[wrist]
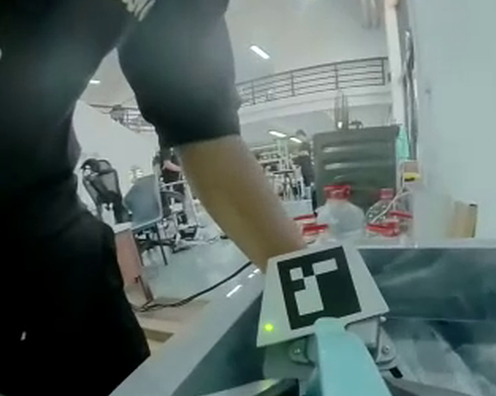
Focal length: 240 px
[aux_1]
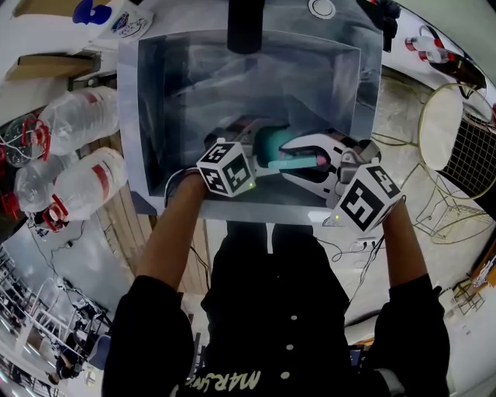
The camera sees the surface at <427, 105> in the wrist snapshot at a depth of 1.42 metres.
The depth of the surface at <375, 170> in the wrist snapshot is 1.17 metres.
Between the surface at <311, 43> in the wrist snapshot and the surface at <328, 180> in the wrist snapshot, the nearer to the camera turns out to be the surface at <328, 180> in the wrist snapshot.
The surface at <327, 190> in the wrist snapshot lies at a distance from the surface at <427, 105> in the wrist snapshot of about 1.09 metres.
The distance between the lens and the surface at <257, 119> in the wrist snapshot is 5.02 metres.
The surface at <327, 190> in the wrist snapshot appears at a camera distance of 1.21 metres.
